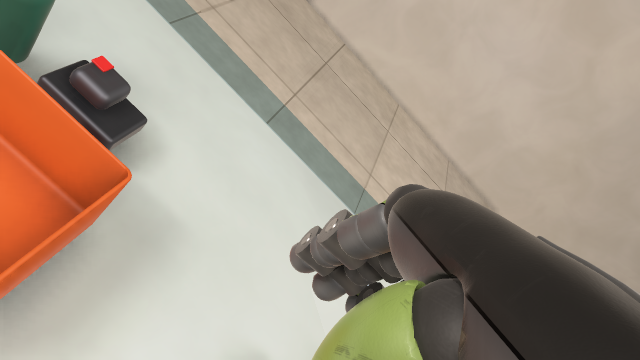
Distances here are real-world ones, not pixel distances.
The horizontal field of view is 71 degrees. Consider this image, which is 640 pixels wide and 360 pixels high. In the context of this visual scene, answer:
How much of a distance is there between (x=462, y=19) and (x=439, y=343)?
3.237 meters

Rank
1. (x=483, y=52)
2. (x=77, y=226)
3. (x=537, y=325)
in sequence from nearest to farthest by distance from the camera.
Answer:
(x=537, y=325)
(x=77, y=226)
(x=483, y=52)

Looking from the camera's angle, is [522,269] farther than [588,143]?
No

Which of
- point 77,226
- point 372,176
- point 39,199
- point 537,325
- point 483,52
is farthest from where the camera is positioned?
point 483,52

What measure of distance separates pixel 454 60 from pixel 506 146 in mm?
759

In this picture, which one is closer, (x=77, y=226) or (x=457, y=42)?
(x=77, y=226)

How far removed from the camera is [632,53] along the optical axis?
2800mm

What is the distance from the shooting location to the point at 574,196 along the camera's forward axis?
11.032 feet

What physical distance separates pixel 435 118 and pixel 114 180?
3.179 metres

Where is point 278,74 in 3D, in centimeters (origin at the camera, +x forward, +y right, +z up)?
(238.0, -22.0, 55.9)

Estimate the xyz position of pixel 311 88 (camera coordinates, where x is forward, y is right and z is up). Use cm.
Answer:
(255.6, -4.8, 52.0)

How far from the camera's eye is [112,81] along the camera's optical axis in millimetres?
495

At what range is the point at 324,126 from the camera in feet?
7.963

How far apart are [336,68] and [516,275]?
296.9 cm

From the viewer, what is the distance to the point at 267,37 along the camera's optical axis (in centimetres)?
251.4

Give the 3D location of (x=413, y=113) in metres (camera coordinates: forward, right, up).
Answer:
(3.404, 0.708, 0.504)

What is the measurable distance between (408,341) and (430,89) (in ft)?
11.026

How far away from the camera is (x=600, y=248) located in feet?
11.514

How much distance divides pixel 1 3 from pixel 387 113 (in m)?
2.855

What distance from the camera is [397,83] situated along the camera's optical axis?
3325 mm

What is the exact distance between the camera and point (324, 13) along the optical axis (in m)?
3.225

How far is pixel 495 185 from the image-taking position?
3.502 meters

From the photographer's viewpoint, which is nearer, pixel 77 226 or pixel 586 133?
pixel 77 226
